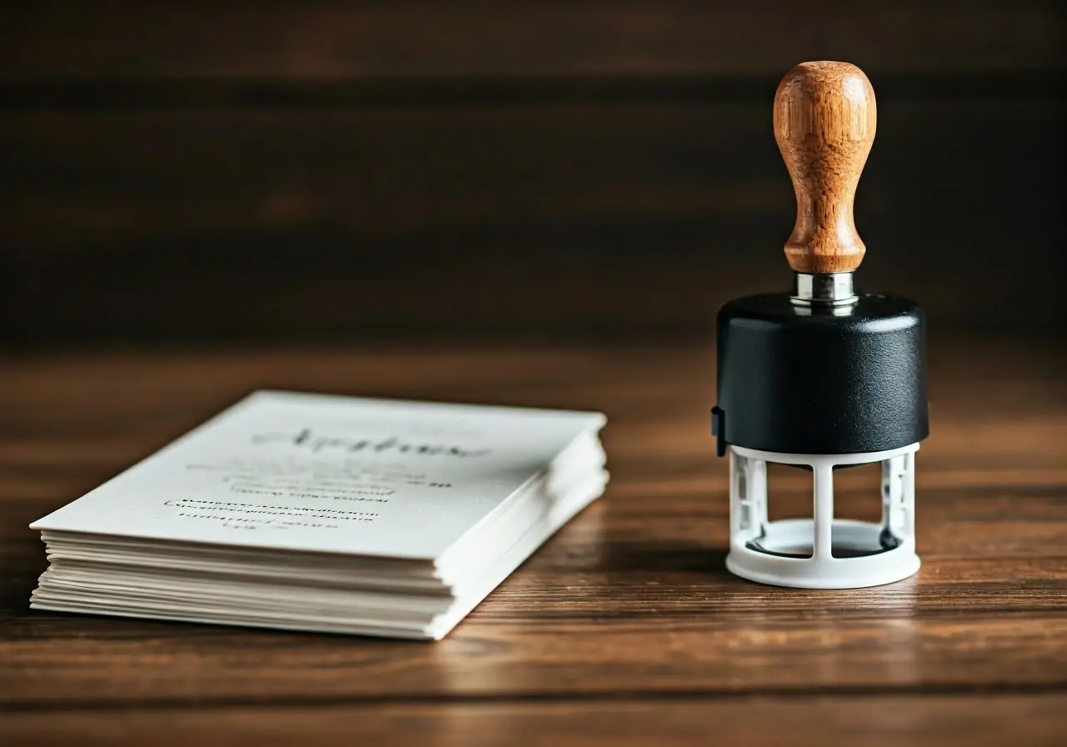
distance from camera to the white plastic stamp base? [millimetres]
~546 millimeters
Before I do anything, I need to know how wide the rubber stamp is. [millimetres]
~46 millimeters
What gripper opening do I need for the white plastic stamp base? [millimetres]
~44 millimeters
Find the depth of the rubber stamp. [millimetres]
~533 millimeters
